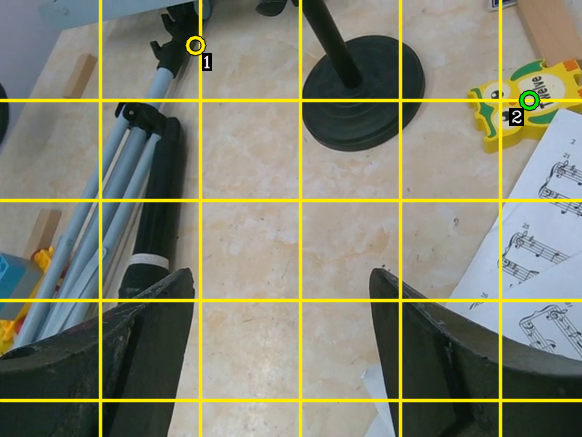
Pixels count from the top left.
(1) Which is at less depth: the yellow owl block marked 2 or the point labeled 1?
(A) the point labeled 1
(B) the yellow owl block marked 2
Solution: (B) the yellow owl block marked 2
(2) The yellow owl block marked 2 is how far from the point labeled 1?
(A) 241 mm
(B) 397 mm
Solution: (B) 397 mm
